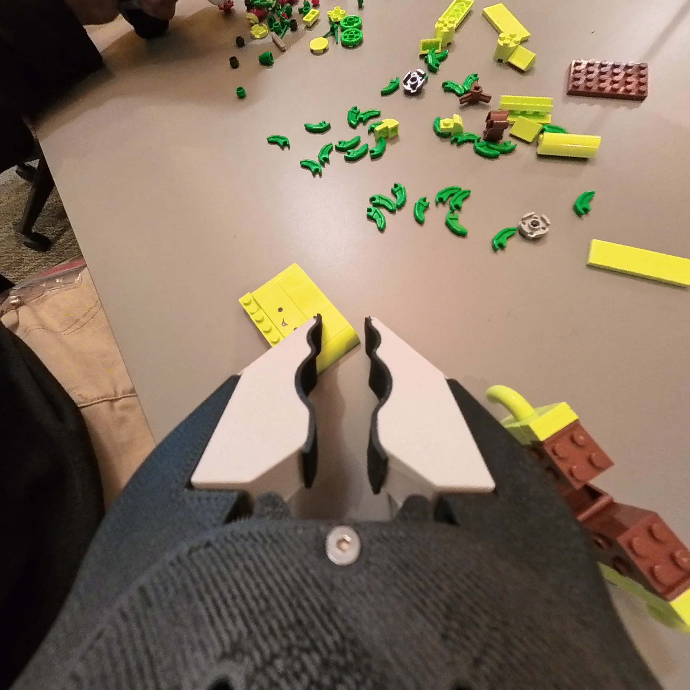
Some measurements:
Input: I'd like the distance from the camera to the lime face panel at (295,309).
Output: about 161 millimetres
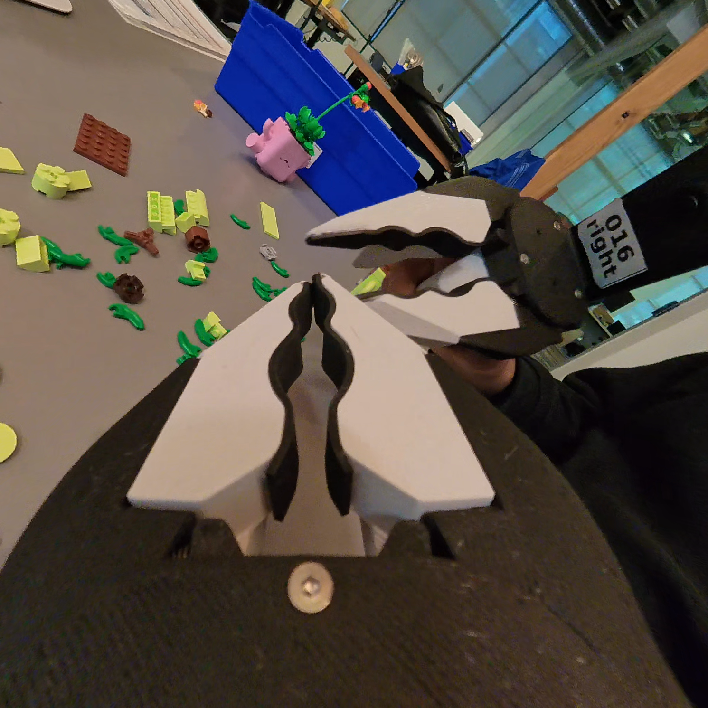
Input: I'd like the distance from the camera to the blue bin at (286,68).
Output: about 416 millimetres
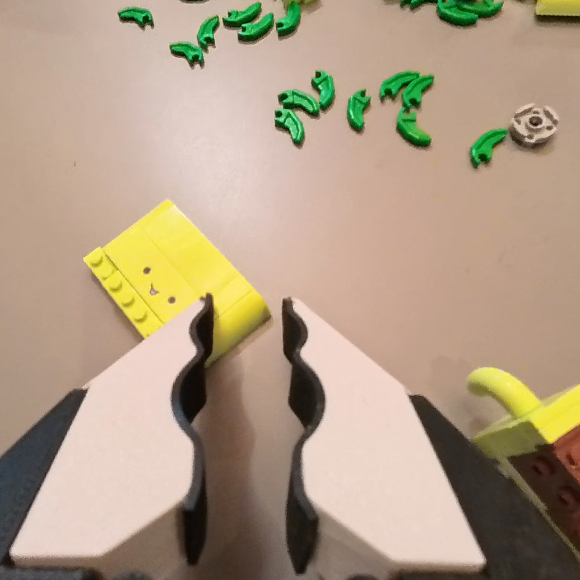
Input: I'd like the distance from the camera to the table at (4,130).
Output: about 207 millimetres
